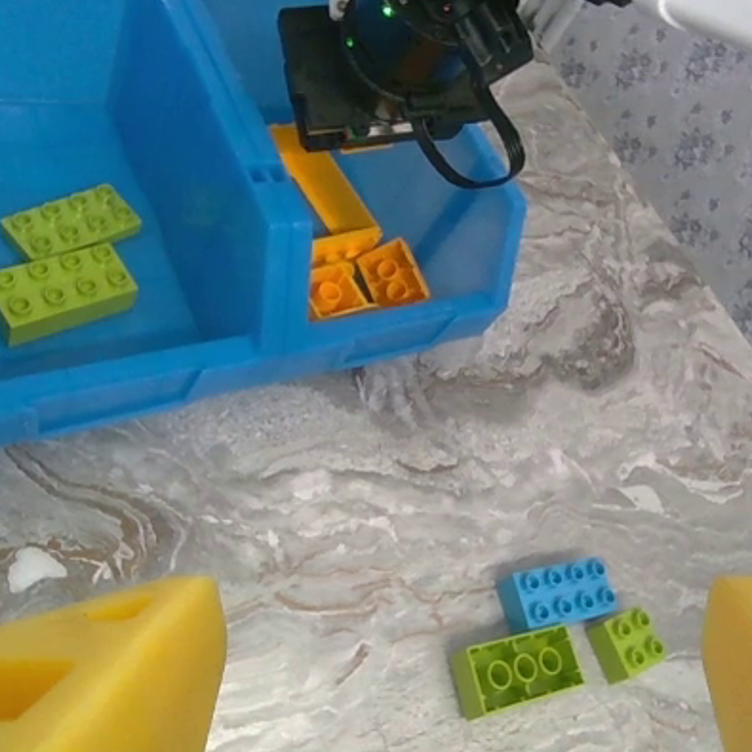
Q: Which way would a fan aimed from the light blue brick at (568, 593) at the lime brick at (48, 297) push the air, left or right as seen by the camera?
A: left
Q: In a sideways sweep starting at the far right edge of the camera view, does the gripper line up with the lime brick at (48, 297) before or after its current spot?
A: after
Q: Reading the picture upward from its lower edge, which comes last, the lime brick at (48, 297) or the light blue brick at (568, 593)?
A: the lime brick
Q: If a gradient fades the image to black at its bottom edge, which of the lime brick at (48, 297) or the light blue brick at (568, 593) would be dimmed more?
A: the light blue brick
